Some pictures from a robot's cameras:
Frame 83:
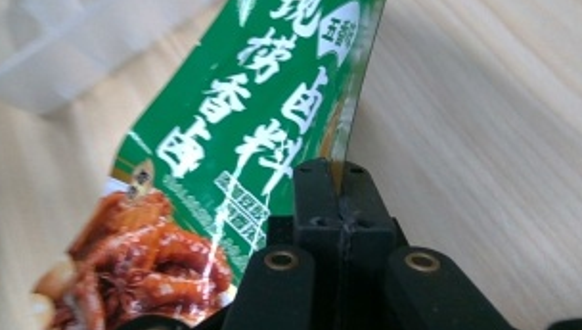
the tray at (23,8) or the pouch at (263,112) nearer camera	The pouch.
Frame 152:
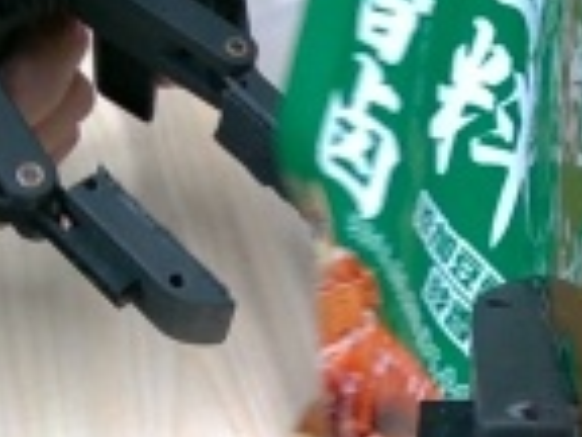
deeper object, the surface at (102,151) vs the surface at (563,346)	The surface at (102,151).
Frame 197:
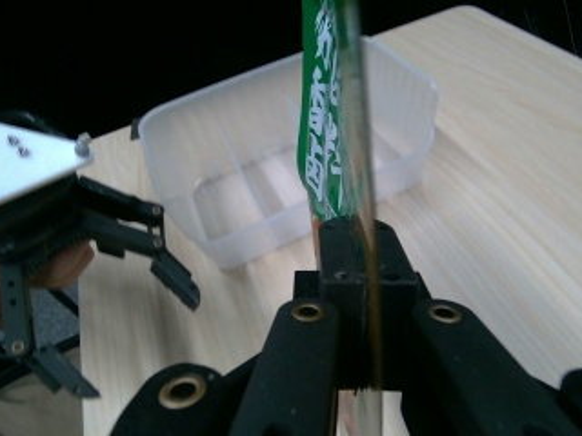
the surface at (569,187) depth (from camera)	337 mm.
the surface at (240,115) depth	396 mm.
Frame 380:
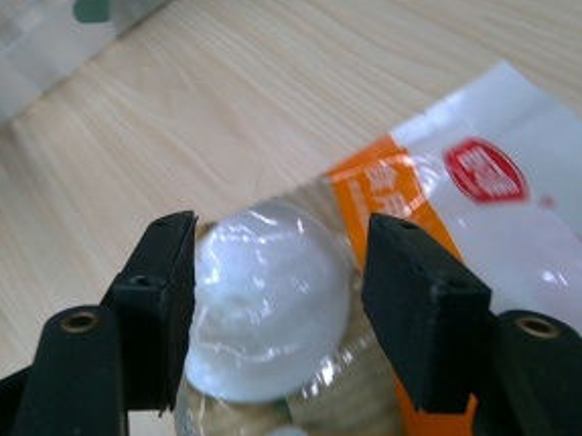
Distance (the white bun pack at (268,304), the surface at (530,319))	123 mm.
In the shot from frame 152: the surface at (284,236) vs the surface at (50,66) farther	The surface at (284,236).
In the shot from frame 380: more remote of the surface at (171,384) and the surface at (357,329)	The surface at (357,329).
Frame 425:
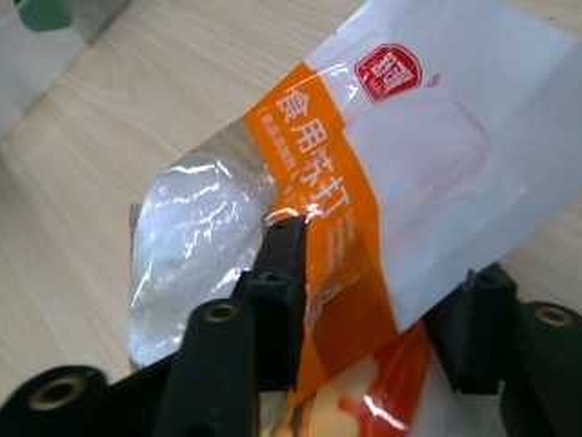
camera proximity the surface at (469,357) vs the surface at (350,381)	The surface at (469,357).
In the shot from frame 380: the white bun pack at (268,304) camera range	186 mm.
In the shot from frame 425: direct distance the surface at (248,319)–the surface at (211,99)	210 mm.
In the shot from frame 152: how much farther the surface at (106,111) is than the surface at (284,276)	106 mm.
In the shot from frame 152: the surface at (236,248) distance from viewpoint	311 mm.
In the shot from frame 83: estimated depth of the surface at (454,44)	209 mm.
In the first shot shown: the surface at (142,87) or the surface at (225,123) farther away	The surface at (142,87).
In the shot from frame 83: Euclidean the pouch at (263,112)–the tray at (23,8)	249 mm.
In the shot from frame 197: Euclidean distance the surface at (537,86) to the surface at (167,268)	443 mm.
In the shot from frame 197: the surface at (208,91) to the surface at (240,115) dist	40 mm.
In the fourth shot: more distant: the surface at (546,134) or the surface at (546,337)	The surface at (546,134).
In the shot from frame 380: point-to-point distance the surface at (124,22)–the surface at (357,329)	297 mm.
